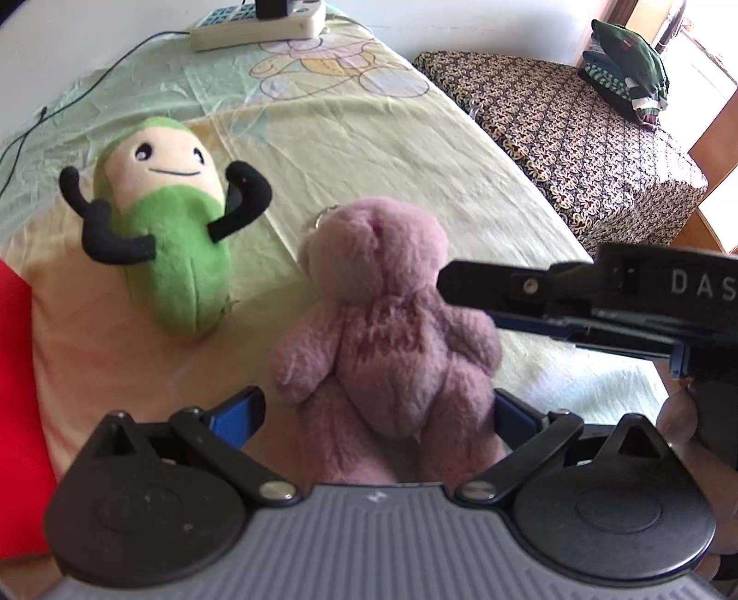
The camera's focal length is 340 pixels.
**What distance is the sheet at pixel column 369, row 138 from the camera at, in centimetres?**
approximately 23.5 cm

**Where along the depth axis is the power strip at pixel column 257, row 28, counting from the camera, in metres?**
approximately 0.279 m

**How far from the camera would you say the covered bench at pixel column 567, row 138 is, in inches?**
approximately 19.1 in

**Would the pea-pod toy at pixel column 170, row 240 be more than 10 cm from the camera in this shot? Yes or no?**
yes

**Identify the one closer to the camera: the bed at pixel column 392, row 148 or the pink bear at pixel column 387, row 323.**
the pink bear

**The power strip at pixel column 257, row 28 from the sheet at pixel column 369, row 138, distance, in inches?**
approximately 9.4 in

